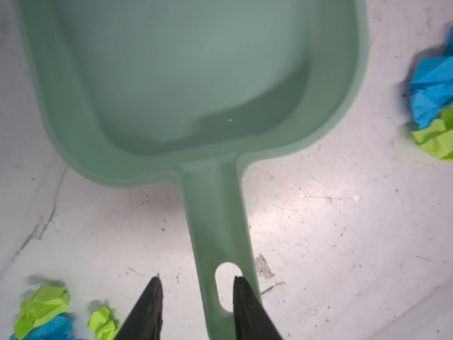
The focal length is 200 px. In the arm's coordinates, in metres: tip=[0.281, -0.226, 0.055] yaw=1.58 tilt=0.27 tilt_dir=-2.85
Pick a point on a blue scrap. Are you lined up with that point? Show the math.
Blue scrap: pixel (438, 77)
Going straight down, the gripper lands at: (198, 291)
Error right in the picture ≈ 0.115 m
Error up in the picture ≈ 0.092 m
Picture right, in the arm's axes = (cos(yaw), sin(yaw)) = (cos(1.58), sin(1.58)) = (-0.009, 1.000)
Picture up, in the arm's axes = (-sin(yaw), cos(yaw)) = (-1.000, -0.009)
Move = error right * picture right + error up * picture up = 0.115 * (-0.009, 1.000) + 0.092 * (-1.000, -0.009) = (-0.093, 0.114) m
New position = tip + move = (0.281, -0.226) + (-0.093, 0.114) = (0.188, -0.112) m
Length of the move = sqrt((-0.093)^2 + 0.114^2) = 0.147 m
Lined up (within 0.02 m)? 0.147 >= 0.02, so no
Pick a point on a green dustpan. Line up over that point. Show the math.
Green dustpan: pixel (182, 88)
Going straight down, the gripper lands at: (198, 291)
Error right in the picture ≈ -0.011 m
Error up in the picture ≈ 0.089 m
Picture right, in the arm's axes = (cos(yaw), sin(yaw)) = (cos(1.58), sin(1.58)) = (-0.009, 1.000)
Picture up, in the arm's axes = (-sin(yaw), cos(yaw)) = (-1.000, -0.009)
Move = error right * picture right + error up * picture up = -0.011 * (-0.009, 1.000) + 0.089 * (-1.000, -0.009) = (-0.089, -0.012) m
New position = tip + move = (0.281, -0.226) + (-0.089, -0.012) = (0.192, -0.238) m
Length of the move = sqrt((-0.089)^2 + (-0.012)^2) = 0.090 m
Lined up before moving (within 0.02 m)? 0.090 >= 0.02, so no
